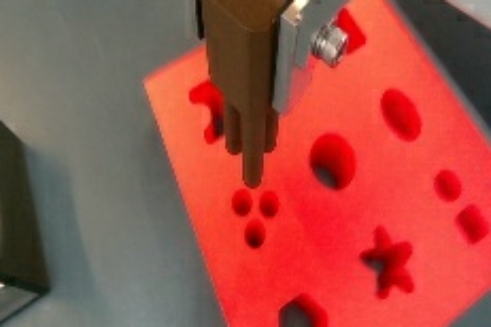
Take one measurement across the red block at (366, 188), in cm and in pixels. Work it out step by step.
Physical span ≈ 23.2 cm
Endpoints: (202, 252), (485, 143)
Span in the image = sqrt((485 - 202)^2 + (252 - 143)^2) = 303 px
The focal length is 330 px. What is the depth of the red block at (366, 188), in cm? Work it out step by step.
Distance = focal length * physical span / span in the image = 330 * 23.2 / 303 = 25.3 cm
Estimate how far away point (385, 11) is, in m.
0.309
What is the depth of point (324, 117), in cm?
27.1
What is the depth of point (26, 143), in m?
0.322
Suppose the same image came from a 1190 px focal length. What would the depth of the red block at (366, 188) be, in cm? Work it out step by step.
Distance = focal length * physical span / span in the image = 1190 * 23.2 / 303 = 91.1 cm
